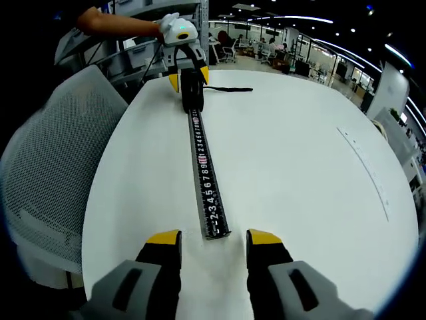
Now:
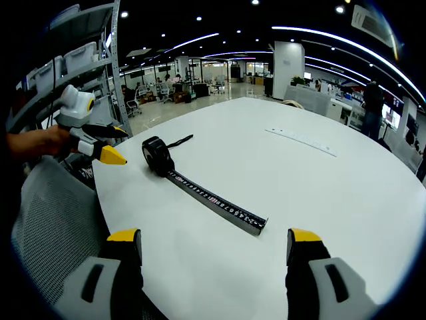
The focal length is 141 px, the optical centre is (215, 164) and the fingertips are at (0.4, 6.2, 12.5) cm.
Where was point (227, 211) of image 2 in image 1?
[202, 182]
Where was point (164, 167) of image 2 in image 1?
[191, 102]
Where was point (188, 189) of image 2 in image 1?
[192, 135]
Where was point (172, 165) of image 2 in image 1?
[201, 104]
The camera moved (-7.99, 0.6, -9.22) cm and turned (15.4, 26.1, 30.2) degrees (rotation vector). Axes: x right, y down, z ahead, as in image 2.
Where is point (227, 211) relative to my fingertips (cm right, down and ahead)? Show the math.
Same point in image 1: (202, 182)
Lens distortion: small
Corrected for the turn = (202, 182) rotated by (-15.4, -26.1, -30.2) degrees = (154, 252)
Shift in x = 154 - 227 = -73 px
Pixels from centre = 154 - 215 = -61 px
Depth = (focal length · move right - pixels from centre · move ahead) / shift = (141 · (-7.99) - (-61) · (-9.22)) / (-73) = (-1126.59 - 562.42) / (-73) = -1689.01 / (-73) = 23.1 cm
Right of the camera ≈ 2.0 cm
Down from the camera ≈ 7.9 cm
Offset = (right, down, depth) - fingertips = (2.0, 7.9, 23.1) - (0.4, 6.2, 12.5) = (1.6, 1.7, 10.6) cm
Between the fingers? no
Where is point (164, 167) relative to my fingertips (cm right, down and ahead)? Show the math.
Same point in image 1: (191, 102)
Lens distortion: small
Corrected for the turn = (191, 102) rotated by (-15.4, -26.1, -30.2) degrees = (95, 175)
Shift in x = 95 - 164 = -69 px
Pixels from centre = 95 - 215 = -120 px
Depth = (focal length · move right - pixels from centre · move ahead) / shift = (141 · (-7.99) - (-120) · (-9.22)) / (-69) = (-1126.59 - 1106.4) / (-69) = -2232.99 / (-69) = 32.4 cm
Right of the camera ≈ -12.3 cm
Down from the camera ≈ 0.5 cm
Offset = (right, down, depth) - fingertips = (-12.3, 0.5, 32.4) - (0.4, 6.2, 12.5) = (-12.7, -5.7, 19.9) cm
Between the fingers? no
